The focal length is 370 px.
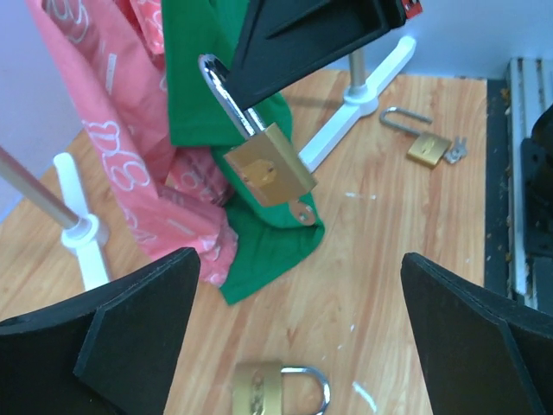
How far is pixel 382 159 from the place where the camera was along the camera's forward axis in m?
0.558

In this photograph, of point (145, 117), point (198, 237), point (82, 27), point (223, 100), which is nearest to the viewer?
point (223, 100)

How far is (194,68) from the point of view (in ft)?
0.927

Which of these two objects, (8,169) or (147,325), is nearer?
(147,325)

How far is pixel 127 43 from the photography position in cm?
30.7

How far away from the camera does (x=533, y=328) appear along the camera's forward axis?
0.069 m

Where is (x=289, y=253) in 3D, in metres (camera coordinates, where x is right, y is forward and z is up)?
(0.018, 0.483, -0.060)

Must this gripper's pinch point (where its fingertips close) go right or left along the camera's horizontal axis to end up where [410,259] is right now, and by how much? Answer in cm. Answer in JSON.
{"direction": "right", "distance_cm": 4.3}

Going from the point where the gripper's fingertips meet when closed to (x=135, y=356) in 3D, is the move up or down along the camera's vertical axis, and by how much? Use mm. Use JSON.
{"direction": "down", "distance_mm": 20}

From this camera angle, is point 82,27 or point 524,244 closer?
point 82,27

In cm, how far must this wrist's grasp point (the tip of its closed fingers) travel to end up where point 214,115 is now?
20.0

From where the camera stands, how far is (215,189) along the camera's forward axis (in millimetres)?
484

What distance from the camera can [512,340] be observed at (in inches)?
2.74

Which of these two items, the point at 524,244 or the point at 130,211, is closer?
the point at 130,211

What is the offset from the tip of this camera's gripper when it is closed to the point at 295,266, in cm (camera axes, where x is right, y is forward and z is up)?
(1.8, 32.5, -5.5)

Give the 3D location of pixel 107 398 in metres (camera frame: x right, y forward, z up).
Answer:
(-0.039, 0.088, -0.045)

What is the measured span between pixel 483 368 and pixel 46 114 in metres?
0.740

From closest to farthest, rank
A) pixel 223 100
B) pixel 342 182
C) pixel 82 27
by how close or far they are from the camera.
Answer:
1. pixel 223 100
2. pixel 82 27
3. pixel 342 182

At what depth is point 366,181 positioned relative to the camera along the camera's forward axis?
0.537 meters

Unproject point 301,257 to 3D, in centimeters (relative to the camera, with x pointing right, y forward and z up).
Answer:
(3.3, 47.7, -6.4)

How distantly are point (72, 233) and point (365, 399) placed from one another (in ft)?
1.400

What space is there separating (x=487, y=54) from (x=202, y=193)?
1.904 ft

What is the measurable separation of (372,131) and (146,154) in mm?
367

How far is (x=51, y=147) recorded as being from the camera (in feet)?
2.192

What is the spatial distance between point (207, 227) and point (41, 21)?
223 millimetres

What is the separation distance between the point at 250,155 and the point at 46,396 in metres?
0.145

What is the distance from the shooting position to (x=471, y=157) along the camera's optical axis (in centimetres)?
53.2
